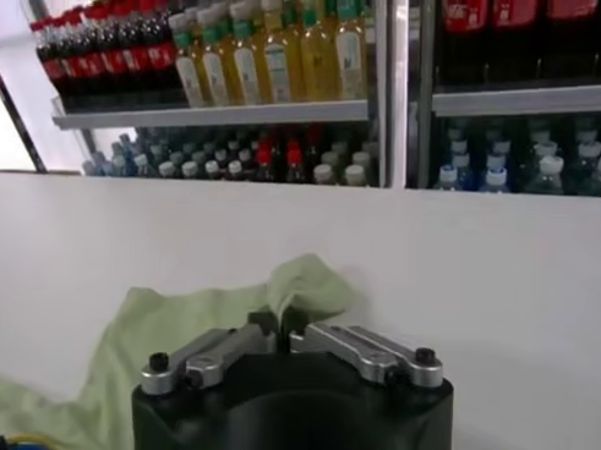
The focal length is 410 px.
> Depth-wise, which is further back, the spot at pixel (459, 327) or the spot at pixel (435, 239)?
spot at pixel (435, 239)
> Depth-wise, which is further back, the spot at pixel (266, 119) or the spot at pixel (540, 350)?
spot at pixel (266, 119)
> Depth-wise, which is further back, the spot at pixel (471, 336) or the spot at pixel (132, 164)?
spot at pixel (132, 164)
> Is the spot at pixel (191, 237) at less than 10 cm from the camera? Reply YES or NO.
NO
